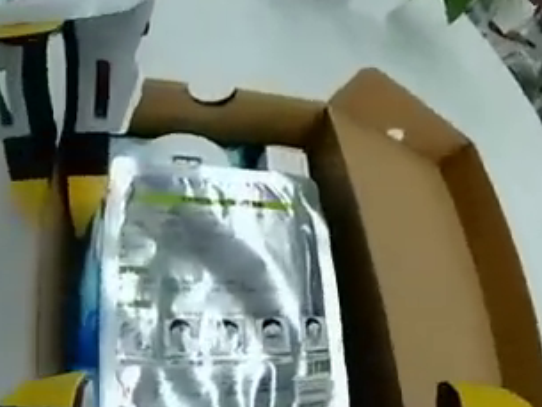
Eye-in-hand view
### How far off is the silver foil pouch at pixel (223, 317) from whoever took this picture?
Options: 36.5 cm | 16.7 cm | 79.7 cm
16.7 cm

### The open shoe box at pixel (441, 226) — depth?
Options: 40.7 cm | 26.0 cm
26.0 cm

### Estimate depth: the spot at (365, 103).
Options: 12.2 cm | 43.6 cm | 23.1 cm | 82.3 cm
23.1 cm

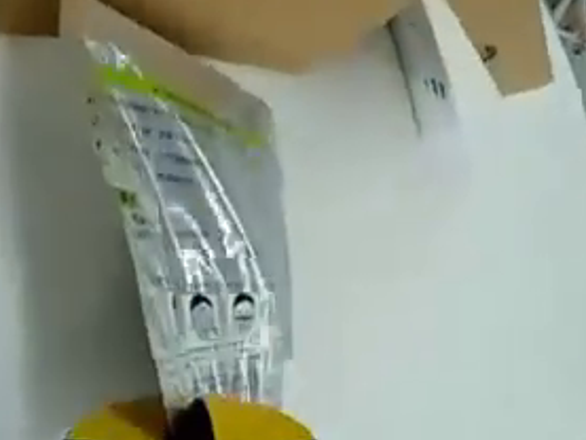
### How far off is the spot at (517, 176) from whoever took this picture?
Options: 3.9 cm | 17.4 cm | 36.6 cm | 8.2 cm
36.6 cm

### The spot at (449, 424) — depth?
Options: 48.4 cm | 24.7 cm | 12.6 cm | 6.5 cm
24.7 cm

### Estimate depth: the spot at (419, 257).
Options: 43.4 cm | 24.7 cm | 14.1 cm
24.7 cm

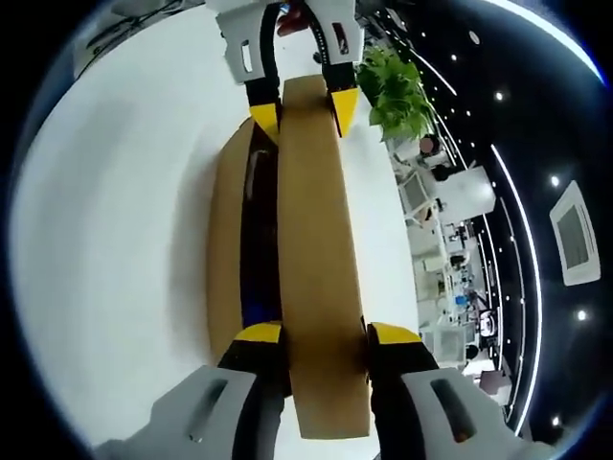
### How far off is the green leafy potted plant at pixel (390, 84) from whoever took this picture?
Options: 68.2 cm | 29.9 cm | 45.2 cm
45.2 cm

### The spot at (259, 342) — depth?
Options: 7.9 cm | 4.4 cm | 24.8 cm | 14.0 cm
7.9 cm

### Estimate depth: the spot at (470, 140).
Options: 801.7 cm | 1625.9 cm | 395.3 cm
395.3 cm

